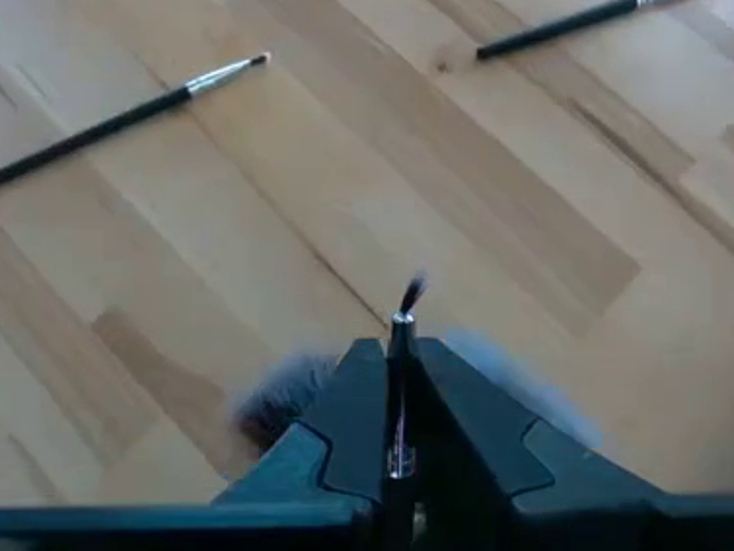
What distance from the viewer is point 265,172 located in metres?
0.266

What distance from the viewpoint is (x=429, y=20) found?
295 mm

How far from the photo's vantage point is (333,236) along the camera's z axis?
0.853 ft

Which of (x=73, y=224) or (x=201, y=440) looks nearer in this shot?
(x=201, y=440)

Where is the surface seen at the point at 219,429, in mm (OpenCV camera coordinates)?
(-55, 57, 234)

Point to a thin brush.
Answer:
(403,316)

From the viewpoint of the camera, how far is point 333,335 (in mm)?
248

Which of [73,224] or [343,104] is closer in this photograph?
[73,224]

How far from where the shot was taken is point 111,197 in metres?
0.257

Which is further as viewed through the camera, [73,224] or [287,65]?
[287,65]

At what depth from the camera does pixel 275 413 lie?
23.7cm

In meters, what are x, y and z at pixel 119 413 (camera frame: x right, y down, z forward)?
(-0.092, 0.051, 0.233)

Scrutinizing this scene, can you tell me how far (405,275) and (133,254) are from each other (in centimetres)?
11.0

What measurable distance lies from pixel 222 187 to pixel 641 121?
0.188 meters

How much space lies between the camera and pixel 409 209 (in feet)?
0.872

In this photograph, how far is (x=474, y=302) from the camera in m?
0.256

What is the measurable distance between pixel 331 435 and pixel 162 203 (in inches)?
8.21
